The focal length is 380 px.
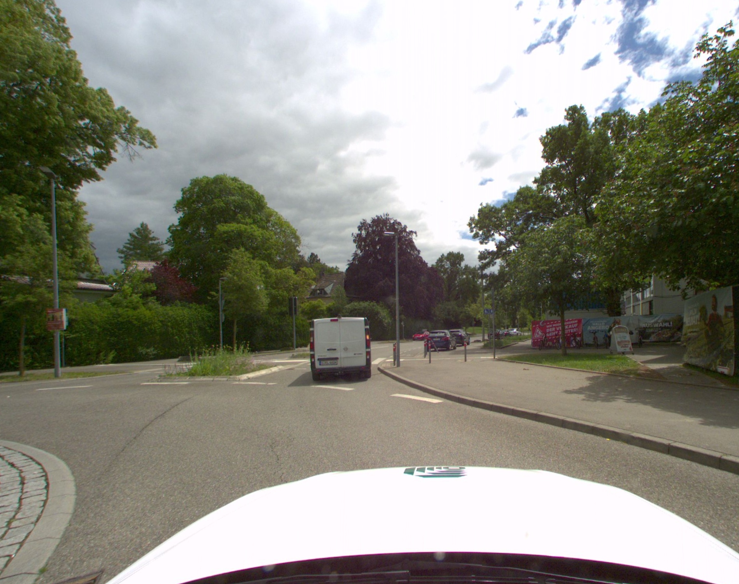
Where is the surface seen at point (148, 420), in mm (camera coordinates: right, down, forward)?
(-3935, 2333, 7411)

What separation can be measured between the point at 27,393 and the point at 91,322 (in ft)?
42.9

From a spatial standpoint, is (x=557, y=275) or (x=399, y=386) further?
(x=557, y=275)

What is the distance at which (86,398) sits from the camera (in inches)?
426

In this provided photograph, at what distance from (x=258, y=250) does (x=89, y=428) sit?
29.1 metres

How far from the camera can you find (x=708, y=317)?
798cm

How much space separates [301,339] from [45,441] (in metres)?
33.0

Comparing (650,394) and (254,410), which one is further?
(254,410)

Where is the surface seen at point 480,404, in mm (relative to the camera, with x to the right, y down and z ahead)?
(2109, 2089, 6704)

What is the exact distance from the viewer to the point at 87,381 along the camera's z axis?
1601 centimetres

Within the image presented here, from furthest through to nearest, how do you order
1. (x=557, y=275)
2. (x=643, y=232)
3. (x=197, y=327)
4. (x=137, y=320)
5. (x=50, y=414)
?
(x=197, y=327) → (x=137, y=320) → (x=557, y=275) → (x=50, y=414) → (x=643, y=232)

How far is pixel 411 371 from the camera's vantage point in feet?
39.2

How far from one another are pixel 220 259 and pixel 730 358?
3283 cm

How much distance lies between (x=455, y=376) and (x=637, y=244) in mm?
5532

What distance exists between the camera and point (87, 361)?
24.0m

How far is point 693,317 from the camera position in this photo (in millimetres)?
9134

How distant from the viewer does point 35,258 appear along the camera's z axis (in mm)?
19028

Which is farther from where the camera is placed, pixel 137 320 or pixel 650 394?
pixel 137 320

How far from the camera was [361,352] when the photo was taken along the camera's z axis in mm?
11368

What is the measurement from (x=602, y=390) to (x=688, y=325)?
5.28 metres

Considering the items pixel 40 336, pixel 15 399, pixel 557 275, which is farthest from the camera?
pixel 40 336

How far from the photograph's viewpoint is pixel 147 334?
26.8m

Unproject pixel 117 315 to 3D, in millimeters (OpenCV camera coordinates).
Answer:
(-14999, 1533, 25685)
